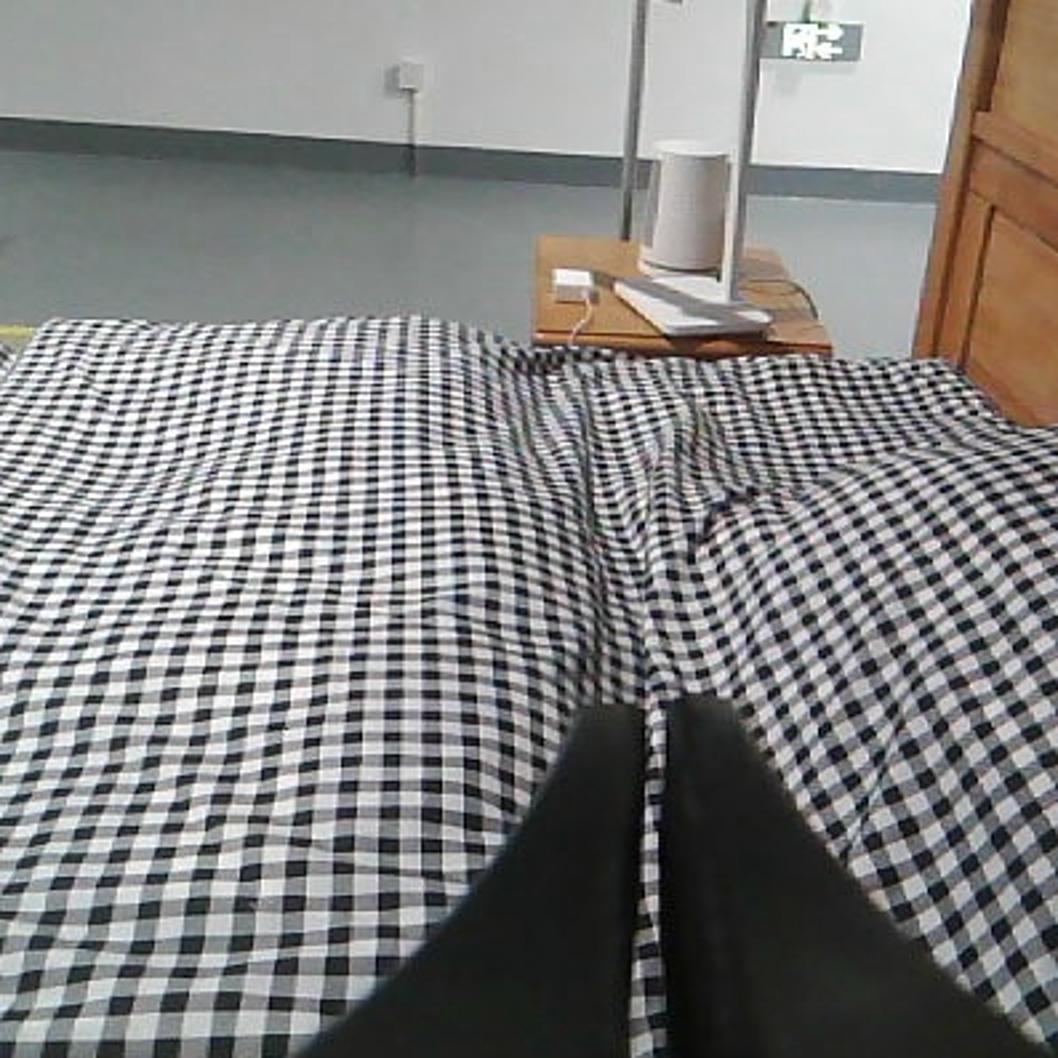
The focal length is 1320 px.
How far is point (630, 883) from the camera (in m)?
0.088
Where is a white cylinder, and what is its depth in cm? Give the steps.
Location: (691, 171)
Edges: (680, 270), (691, 142)
Span in the image = √((691 − 680)² + (270 − 142)²) = 128 px
Physical span ≈ 18.4 cm
Distance = focal length × physical span ÷ span in the image = 1320 × 18.4 ÷ 128 = 189.7 cm
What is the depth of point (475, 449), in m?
1.136
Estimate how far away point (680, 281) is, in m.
1.911
